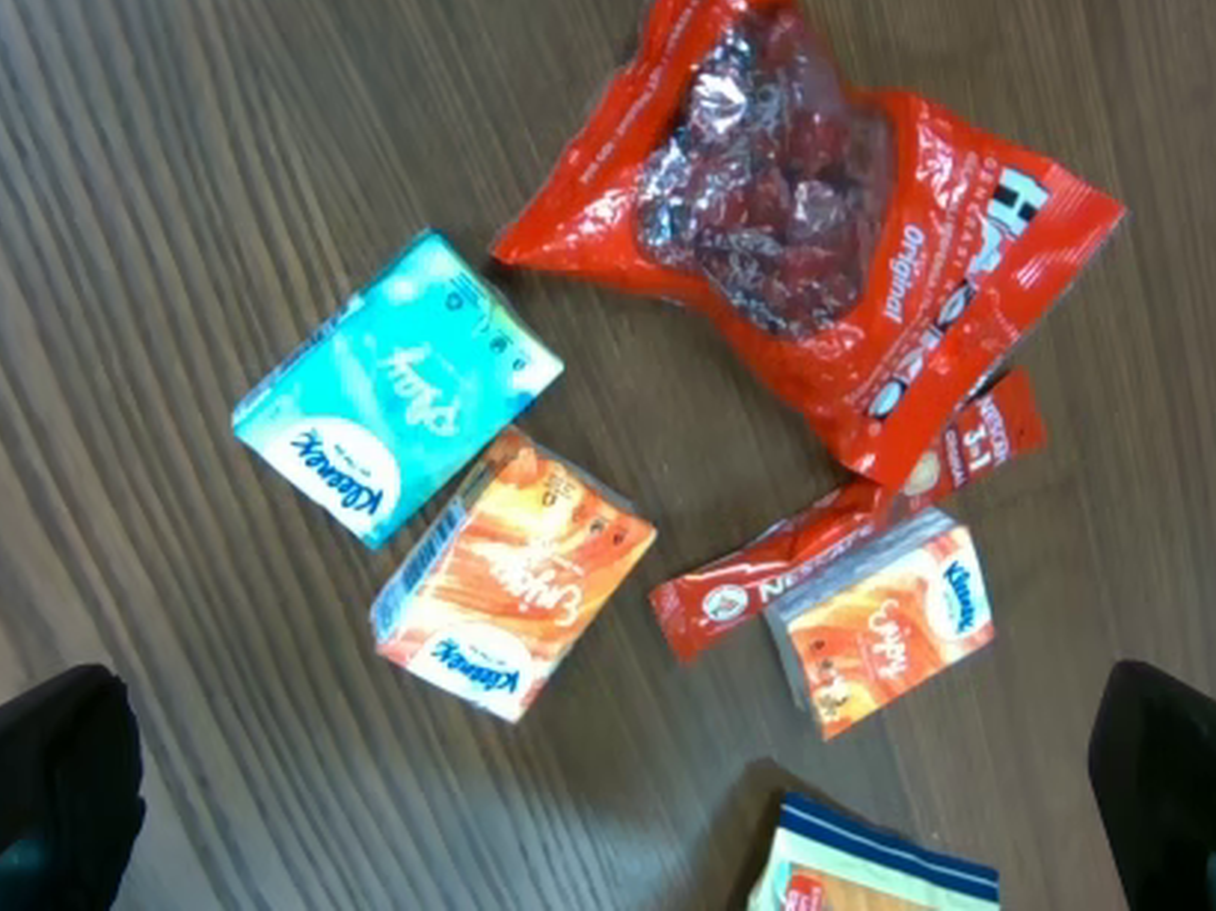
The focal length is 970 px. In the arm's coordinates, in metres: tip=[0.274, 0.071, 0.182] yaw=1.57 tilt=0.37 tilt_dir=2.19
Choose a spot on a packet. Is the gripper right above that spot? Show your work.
Packet: at (517, 565)
Going straight down, the gripper lands at: (416, 357)
Gap right in the image ≈ 0.026 m
Gap up in the image ≈ -0.062 m
Image right, in the arm's axes = (cos(yaw), sin(yaw)) = (cos(1.57), sin(1.57)) = (0.001, 1.000)
Image up, in the arm's axes = (-sin(yaw), cos(yaw)) = (-1.000, 0.001)
Move = gap right * image right + gap up * image up = 0.026 * (0.001, 1.000) + (-0.062) * (-1.000, 0.001) = (0.062, 0.026) m
Target = tip + move = (0.274, 0.071) + (0.062, 0.026) = (0.336, 0.097) m
Distance to move = sqrt(0.062^2 + 0.026^2) = 0.067 m
Lined up (within 0.02 m)? 0.067 >= 0.02, so no
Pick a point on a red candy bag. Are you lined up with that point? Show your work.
Red candy bag: at (769, 197)
Going straight down, the gripper lands at: (416, 357)
Gap right in the image ≈ 0.096 m
Gap up in the image ≈ 0.041 m
Image right, in the arm's axes = (cos(yaw), sin(yaw)) = (cos(1.57), sin(1.57)) = (0.001, 1.000)
Image up, in the arm's axes = (-sin(yaw), cos(yaw)) = (-1.000, 0.001)
Move = gap right * image right + gap up * image up = 0.096 * (0.001, 1.000) + 0.041 * (-1.000, 0.001) = (-0.041, 0.096) m
Target = tip + move = (0.274, 0.071) + (-0.041, 0.096) = (0.233, 0.167) m
Distance to move = sqrt((-0.041)^2 + 0.096^2) = 0.104 m
Lined up (within 0.02 m)? 0.104 >= 0.02, so no
